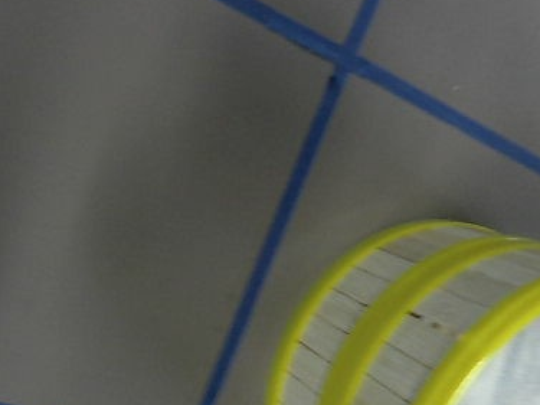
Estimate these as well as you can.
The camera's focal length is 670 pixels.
Tell me the distance from the camera to point x=300, y=366.
=> 36.5 centimetres.
Camera-to-point x=295, y=95 range?
=> 36.7 centimetres.
Point x=529, y=394: less than 23 centimetres from camera?
=> No.
